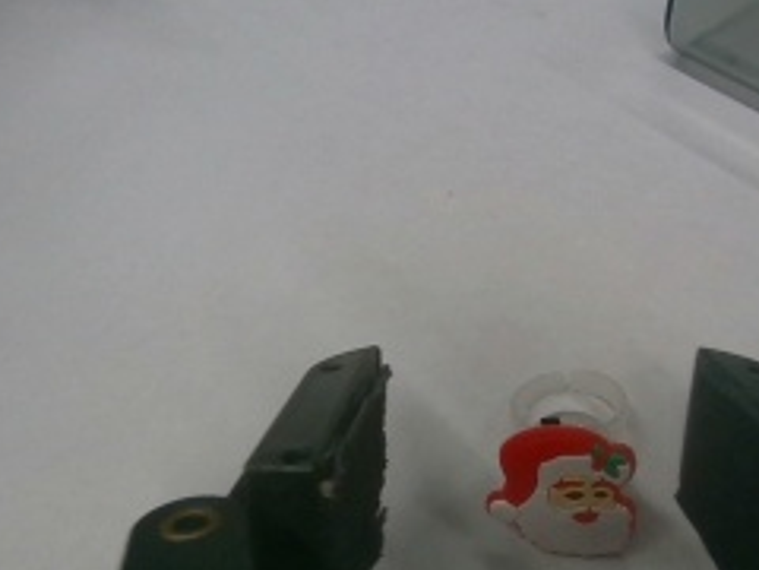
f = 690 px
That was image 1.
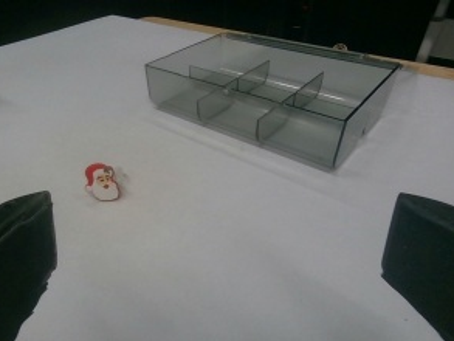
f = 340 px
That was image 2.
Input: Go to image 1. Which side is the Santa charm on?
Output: Right
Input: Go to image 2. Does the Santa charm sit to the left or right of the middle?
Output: Left
